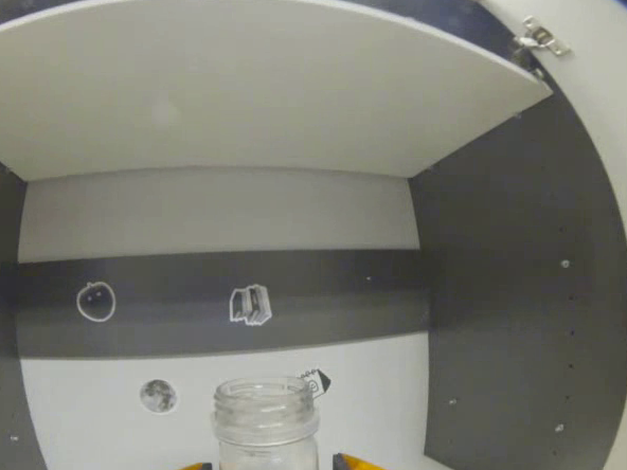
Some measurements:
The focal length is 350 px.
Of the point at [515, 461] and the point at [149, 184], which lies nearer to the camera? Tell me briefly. The point at [515, 461], it seems.
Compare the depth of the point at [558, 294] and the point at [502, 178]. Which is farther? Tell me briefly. the point at [502, 178]
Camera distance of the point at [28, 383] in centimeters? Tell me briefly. The depth is 24.0 cm.
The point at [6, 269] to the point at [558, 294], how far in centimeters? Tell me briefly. They're about 55.3 cm apart.
